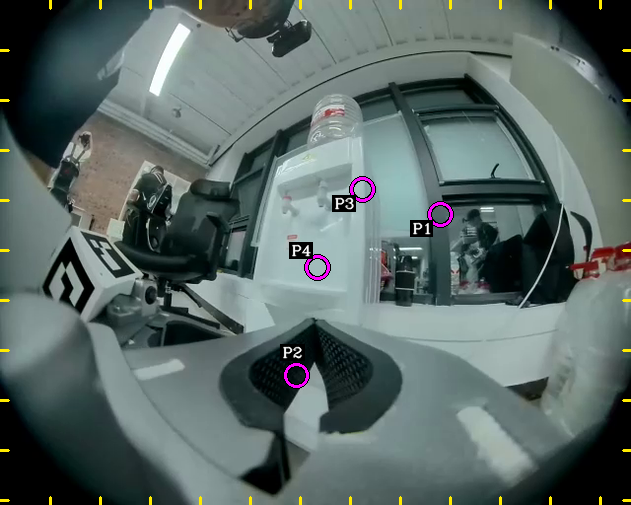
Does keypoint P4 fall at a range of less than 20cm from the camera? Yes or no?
no
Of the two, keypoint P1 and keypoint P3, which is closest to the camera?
keypoint P3
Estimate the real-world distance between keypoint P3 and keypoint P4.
19.1cm
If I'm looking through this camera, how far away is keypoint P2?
7.5cm
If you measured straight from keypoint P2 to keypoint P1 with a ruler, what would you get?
94.5cm
